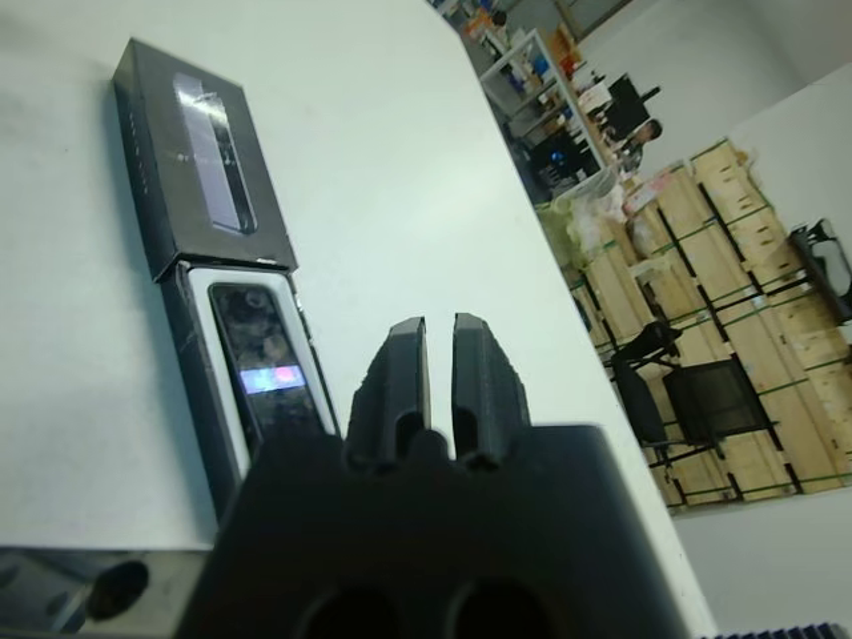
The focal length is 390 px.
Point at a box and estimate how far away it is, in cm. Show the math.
Location: (200, 179)
Endpoints: (129, 174), (259, 144)
Size in pixels = sqrt((259 - 129)**2 + (174 - 144)**2) = 133 px
True size ~ 5.9 cm
Distance = focal length * true size / size in pixels = 390 * 5.9 / 133 = 17.3 cm
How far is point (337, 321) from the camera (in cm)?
22.8
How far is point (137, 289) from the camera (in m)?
0.152
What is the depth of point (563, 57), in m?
3.230
